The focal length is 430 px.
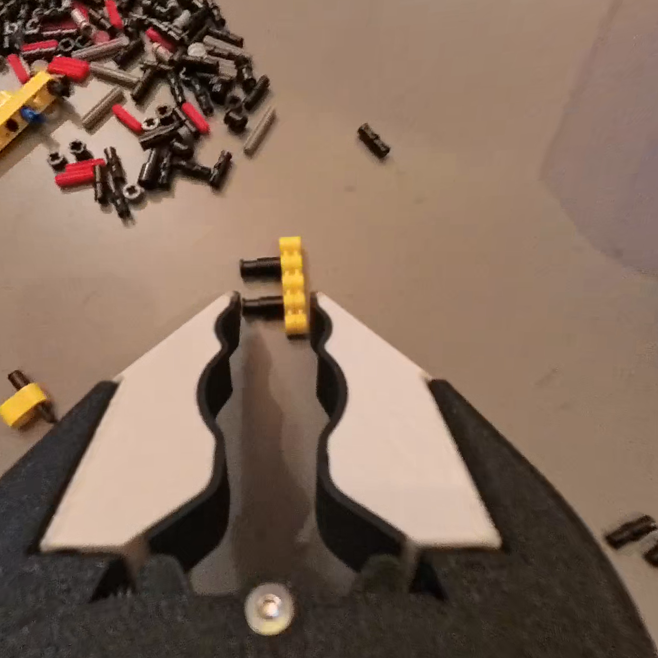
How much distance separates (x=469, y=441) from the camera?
0.083 metres

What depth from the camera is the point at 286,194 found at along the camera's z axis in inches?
7.06

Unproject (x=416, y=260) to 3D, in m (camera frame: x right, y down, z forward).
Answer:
(0.034, -0.027, 0.177)

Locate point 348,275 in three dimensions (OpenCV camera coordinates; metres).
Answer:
(0.007, -0.021, 0.172)

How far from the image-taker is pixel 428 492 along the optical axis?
0.073 m

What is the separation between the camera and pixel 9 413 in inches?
5.34

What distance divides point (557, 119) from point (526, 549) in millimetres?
197

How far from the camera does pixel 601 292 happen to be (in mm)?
180

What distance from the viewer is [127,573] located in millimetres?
59

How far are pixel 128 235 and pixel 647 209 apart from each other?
0.701ft

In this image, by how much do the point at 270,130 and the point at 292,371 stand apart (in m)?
0.107

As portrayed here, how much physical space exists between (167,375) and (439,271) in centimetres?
12.0

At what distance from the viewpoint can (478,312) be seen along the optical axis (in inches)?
6.81

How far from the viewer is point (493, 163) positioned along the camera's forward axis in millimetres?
193

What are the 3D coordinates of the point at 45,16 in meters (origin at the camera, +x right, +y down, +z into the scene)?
(-0.128, -0.141, 0.182)

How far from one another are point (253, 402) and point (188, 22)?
173 millimetres

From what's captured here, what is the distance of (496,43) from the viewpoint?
21.1 cm

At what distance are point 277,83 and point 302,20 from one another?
0.125 ft
